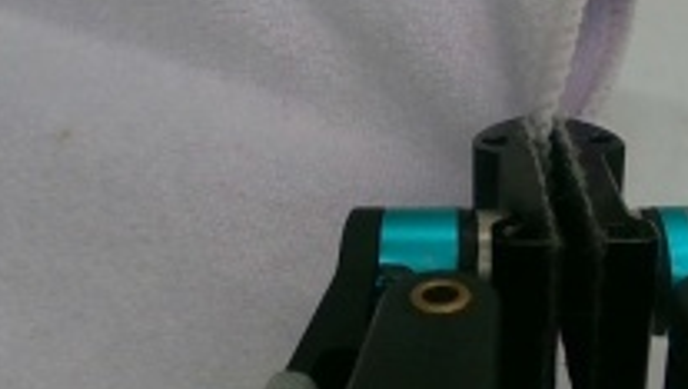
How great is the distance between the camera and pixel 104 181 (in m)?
0.182

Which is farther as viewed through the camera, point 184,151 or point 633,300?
point 184,151

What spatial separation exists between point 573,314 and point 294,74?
0.342ft

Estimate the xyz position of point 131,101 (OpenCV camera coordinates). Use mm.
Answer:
(-53, -24, 194)

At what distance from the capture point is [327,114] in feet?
0.554

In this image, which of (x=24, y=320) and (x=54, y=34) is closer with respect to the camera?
(x=24, y=320)

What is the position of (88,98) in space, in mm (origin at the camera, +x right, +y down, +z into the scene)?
(-64, -25, 197)

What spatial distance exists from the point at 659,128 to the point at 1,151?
160mm

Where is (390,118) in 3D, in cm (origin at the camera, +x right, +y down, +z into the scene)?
(1.1, -1.7, 16.1)

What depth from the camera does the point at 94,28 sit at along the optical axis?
0.205 m

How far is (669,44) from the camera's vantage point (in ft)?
0.559

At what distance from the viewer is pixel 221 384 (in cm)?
14.9

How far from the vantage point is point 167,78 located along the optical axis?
19.2 centimetres

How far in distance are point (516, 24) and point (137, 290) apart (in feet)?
0.320

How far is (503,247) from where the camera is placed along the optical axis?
0.078 metres

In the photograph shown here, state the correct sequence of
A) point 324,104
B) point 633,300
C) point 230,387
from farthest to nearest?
point 324,104 → point 230,387 → point 633,300

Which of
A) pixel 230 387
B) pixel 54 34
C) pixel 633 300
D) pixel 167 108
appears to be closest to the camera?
pixel 633 300

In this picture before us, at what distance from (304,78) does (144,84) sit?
0.049 m

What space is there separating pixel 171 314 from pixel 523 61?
3.52 inches

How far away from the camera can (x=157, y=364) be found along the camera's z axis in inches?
6.08

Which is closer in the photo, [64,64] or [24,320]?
[24,320]

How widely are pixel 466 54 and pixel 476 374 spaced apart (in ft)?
0.304

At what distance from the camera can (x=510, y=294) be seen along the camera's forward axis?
7.9 cm
